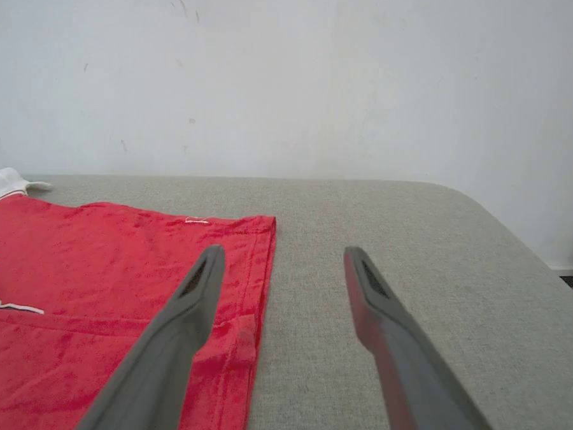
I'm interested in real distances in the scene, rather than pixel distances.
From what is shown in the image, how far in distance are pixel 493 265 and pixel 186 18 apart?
1.635 ft

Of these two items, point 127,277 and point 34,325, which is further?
point 127,277

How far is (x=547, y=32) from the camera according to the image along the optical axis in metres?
0.458

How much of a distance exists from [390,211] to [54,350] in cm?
34.9

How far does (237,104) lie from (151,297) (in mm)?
367

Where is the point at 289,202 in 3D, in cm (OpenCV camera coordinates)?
(0.3, -1.5, 38.3)

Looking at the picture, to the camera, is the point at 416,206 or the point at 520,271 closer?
the point at 520,271

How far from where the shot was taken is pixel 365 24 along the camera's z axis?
450 mm

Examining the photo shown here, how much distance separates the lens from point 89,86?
48.8 cm

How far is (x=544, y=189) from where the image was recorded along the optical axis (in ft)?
2.042

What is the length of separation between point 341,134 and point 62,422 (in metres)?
0.507

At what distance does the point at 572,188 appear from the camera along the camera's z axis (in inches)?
24.55

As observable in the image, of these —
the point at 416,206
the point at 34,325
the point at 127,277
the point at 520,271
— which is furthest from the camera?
the point at 416,206

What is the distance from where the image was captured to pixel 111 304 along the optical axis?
232mm

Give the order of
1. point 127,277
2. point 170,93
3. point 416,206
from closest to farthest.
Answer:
point 127,277 < point 416,206 < point 170,93

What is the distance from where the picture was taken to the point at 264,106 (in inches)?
20.28

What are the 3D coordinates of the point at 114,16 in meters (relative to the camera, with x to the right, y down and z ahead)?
(-0.245, -0.282, 0.435)

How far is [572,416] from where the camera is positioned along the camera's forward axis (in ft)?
0.636

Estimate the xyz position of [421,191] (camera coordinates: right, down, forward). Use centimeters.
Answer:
(19.3, -3.4, 45.2)

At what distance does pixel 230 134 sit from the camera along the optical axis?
543 mm

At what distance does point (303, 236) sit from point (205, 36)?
34.0cm

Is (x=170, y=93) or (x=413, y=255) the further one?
(x=170, y=93)

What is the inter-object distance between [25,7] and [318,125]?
45.9 centimetres
